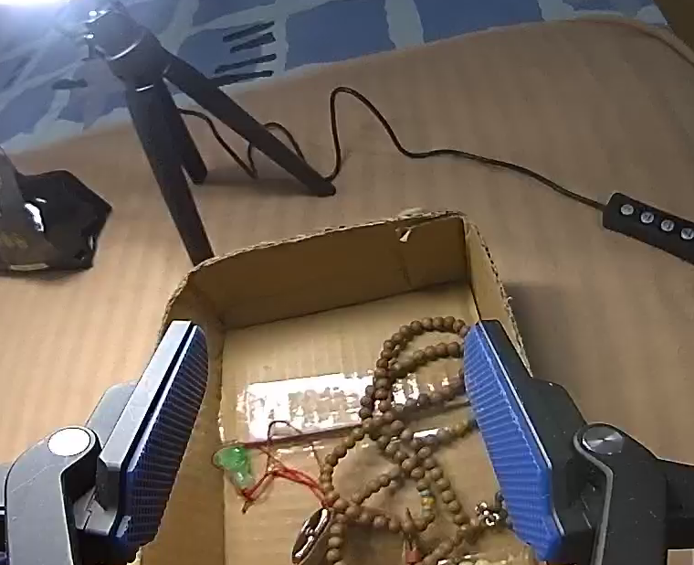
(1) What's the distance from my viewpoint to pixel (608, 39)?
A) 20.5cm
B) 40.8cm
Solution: B)
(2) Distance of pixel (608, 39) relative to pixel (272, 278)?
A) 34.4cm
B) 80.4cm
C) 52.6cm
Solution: A)
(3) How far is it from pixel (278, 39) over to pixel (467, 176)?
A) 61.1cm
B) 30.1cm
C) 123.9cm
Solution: B)
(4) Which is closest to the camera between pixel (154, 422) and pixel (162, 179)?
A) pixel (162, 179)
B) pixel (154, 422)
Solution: B)
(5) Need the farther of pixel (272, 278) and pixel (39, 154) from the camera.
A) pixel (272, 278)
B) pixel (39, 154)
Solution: B)
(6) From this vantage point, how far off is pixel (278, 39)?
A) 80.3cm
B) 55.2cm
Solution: B)
